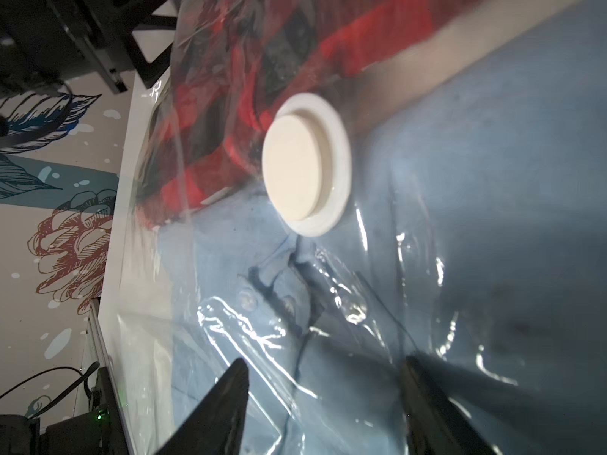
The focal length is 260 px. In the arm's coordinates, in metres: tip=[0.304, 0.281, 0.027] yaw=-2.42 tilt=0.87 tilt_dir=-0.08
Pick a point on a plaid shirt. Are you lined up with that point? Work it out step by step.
Plaid shirt: pixel (261, 51)
Going straight down, the gripper lands at: (343, 359)
Error right in the picture ≈ -0.048 m
Error up in the picture ≈ 0.147 m
Picture right, in the arm's axes = (cos(yaw), sin(yaw)) = (cos(-2.42), sin(-2.42)) = (-0.751, -0.661)
Picture up, in the arm's axes = (-sin(yaw), cos(yaw)) = (0.661, -0.751)
Move = error right × picture right + error up × picture up = -0.048 × (-0.751, -0.661) + 0.147 × (0.661, -0.751) = (0.133, -0.079) m
Goal = tip + move = (0.304, 0.281) + (0.133, -0.079) = (0.437, 0.202) m
Length of the move = √(0.133² + (-0.079)²) = 0.155 m
Lined up (within 0.02 m)? 0.155 ≥ 0.02, so no
